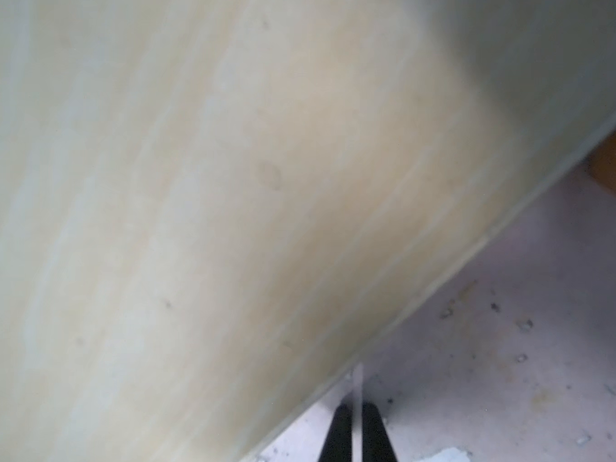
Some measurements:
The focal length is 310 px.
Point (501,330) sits 0.08 m from the camera.
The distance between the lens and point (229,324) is 0.07 m.
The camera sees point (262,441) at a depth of 0.08 m.
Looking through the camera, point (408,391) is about 0.09 m away.
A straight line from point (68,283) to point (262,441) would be 0.05 m long.
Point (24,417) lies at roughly 0.08 m from the camera.
